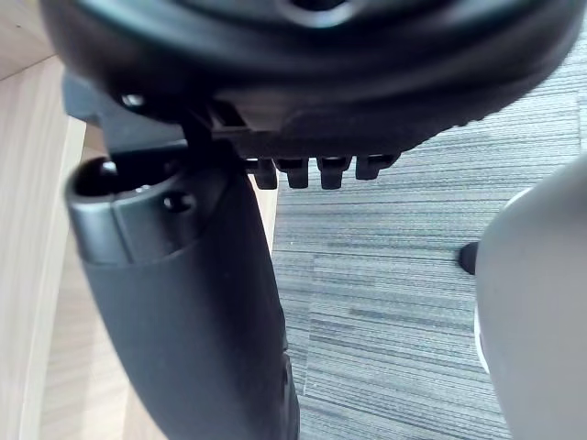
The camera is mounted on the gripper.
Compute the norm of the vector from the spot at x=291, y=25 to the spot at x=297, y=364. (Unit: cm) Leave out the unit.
67.8
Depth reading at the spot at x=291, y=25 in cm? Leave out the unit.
3.9
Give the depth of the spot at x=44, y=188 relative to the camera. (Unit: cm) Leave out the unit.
28.9
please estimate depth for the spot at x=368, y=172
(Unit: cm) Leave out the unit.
10.1
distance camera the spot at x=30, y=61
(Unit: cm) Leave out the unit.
33.9
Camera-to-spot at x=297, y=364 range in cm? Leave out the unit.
62.3
